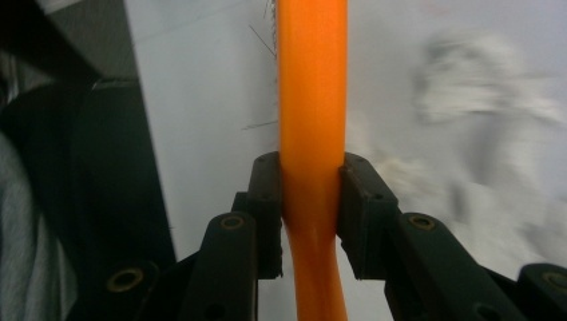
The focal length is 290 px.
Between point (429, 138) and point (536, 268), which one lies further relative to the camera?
point (429, 138)

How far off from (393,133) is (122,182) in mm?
210

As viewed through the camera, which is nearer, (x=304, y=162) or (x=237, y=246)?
(x=237, y=246)

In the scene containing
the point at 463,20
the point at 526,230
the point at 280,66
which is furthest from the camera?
the point at 463,20

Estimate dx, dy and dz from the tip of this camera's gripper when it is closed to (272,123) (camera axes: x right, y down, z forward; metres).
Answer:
(-0.016, -0.032, 0.090)

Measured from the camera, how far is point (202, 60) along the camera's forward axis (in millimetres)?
217

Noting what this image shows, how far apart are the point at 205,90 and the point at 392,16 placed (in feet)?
0.467

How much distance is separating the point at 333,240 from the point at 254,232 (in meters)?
0.039

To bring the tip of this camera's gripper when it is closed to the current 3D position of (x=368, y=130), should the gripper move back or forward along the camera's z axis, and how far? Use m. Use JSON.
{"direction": "forward", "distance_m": 0.080}

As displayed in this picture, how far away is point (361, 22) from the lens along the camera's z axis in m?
0.204

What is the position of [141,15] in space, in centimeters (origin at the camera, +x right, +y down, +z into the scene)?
(-11.3, -11.6, 23.1)

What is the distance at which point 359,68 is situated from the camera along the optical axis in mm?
200

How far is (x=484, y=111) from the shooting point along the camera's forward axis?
0.180 m

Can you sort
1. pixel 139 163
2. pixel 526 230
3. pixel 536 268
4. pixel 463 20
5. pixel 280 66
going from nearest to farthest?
pixel 536 268
pixel 280 66
pixel 526 230
pixel 463 20
pixel 139 163

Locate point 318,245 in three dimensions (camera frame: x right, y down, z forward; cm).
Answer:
(1.2, 2.8, 9.5)

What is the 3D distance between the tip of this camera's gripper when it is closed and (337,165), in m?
0.021

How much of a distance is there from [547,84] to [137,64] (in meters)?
0.283

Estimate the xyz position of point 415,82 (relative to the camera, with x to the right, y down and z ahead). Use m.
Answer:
(0.088, -0.052, 0.192)

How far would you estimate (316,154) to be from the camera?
0.299 feet

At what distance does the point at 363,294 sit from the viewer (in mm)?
179

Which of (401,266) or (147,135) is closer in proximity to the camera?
(401,266)

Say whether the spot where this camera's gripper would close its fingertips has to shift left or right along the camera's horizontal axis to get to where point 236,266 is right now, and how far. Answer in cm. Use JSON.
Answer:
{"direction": "left", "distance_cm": 1.8}

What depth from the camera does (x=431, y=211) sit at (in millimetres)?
179

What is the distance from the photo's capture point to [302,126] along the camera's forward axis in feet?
0.294

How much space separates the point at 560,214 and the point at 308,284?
0.557ft

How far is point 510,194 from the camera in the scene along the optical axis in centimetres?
17.4

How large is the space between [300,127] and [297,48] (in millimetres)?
23
